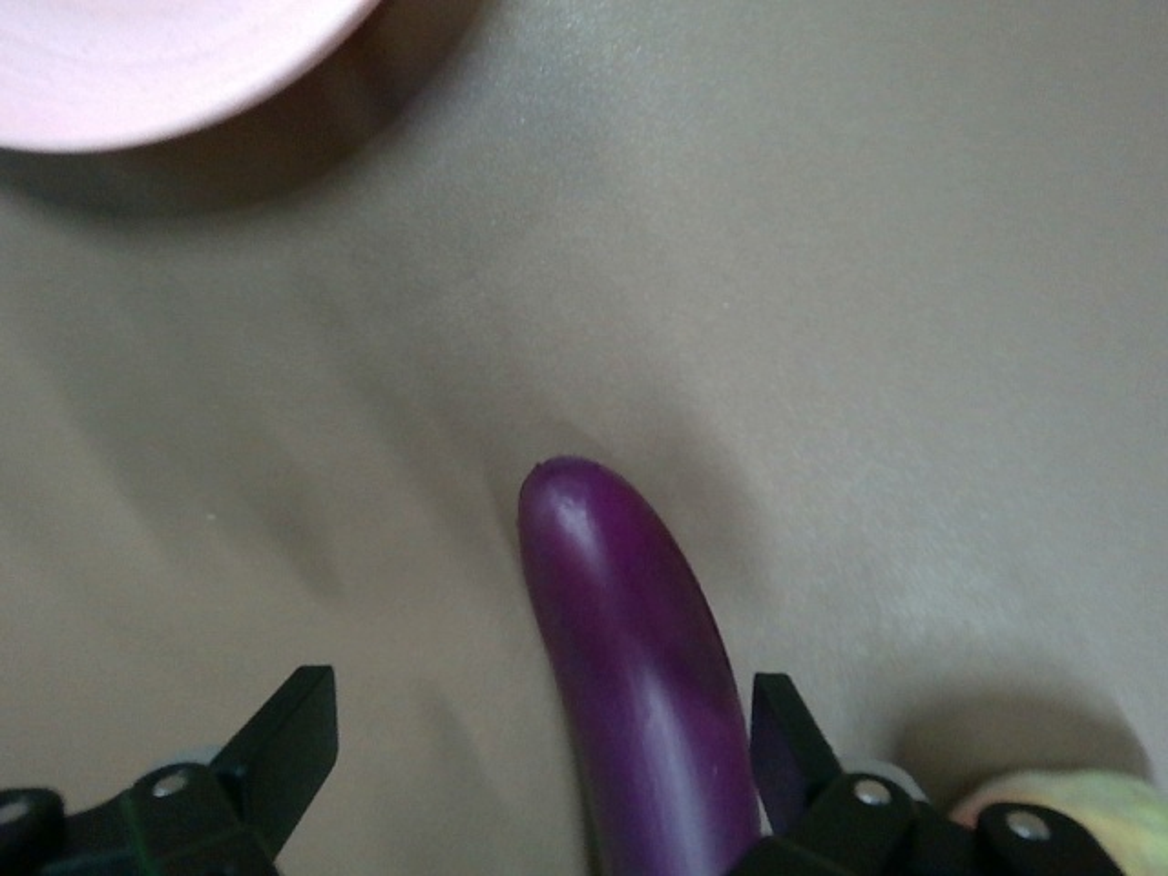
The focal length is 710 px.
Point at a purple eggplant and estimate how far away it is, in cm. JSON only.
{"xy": [623, 612], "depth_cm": 15.2}
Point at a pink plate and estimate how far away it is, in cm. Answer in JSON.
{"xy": [99, 73], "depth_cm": 15.8}
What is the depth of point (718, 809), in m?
0.151
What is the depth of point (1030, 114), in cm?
15.8
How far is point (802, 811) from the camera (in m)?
0.114
